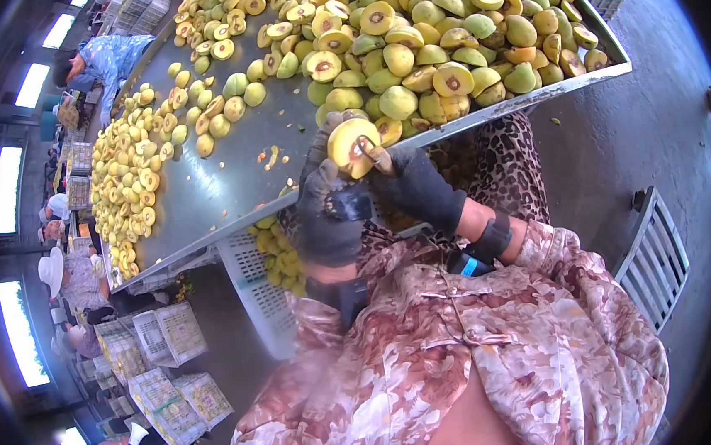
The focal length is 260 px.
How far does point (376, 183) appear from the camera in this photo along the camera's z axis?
1.029ft

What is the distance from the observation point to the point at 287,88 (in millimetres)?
504

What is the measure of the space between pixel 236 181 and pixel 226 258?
317 millimetres

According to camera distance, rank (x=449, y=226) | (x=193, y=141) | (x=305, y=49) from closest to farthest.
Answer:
(x=449, y=226) < (x=305, y=49) < (x=193, y=141)

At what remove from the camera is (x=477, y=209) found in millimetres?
271

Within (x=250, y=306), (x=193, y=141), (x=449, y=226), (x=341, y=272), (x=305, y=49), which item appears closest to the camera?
(x=449, y=226)

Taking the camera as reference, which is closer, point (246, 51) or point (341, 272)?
point (341, 272)

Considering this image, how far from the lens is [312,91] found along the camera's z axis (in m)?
0.456

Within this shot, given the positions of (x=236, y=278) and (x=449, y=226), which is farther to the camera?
(x=236, y=278)

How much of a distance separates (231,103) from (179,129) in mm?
246

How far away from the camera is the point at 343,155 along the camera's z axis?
0.279 meters

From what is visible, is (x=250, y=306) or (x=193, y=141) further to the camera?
(x=250, y=306)

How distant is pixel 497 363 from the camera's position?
0.421 feet

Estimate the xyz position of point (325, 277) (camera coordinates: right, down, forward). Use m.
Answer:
(-0.038, 0.071, 0.323)

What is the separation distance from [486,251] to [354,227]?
16.4 cm

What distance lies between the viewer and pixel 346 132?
0.267 metres

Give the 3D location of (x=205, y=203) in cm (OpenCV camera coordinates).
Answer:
(-40.3, -4.7, 60.0)

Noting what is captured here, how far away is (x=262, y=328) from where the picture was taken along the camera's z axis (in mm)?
757

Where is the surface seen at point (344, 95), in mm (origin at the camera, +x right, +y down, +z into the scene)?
(-18, -220, 405)

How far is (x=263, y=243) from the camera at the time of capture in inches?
35.00

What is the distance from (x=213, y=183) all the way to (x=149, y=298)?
126.1 centimetres

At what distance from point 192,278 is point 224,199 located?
800 mm

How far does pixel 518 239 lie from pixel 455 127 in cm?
20.6
